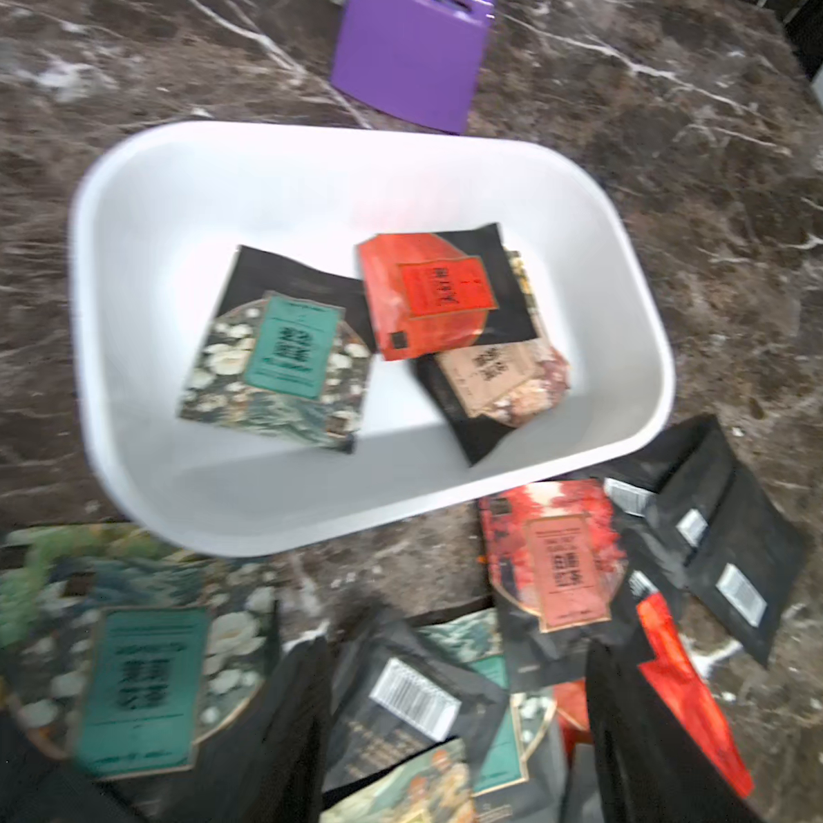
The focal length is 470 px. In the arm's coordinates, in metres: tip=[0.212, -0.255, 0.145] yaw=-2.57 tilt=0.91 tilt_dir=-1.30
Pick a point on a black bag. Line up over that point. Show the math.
Black bag: at (414, 692)
Spot straight below the gripper: (370, 635)
Gap right in the picture: about 0.020 m
Gap up in the picture: about -0.021 m
Picture right, in the arm's axes = (cos(yaw), sin(yaw)) = (cos(-2.57), sin(-2.57)) = (-0.841, -0.541)
Picture up, in the arm's axes = (-sin(yaw), cos(yaw)) = (0.541, -0.841)
Move = gap right * picture right + gap up * picture up = 0.020 * (-0.841, -0.541) + (-0.021) * (0.541, -0.841) = (-0.028, 0.007) m
Goal = tip + move = (0.212, -0.255) + (-0.028, 0.007) = (0.184, -0.248) m
Length of the move = sqrt((-0.028)^2 + 0.007^2) = 0.029 m
Lined up before the move (within 0.02 m)? 0.029 >= 0.02, so no
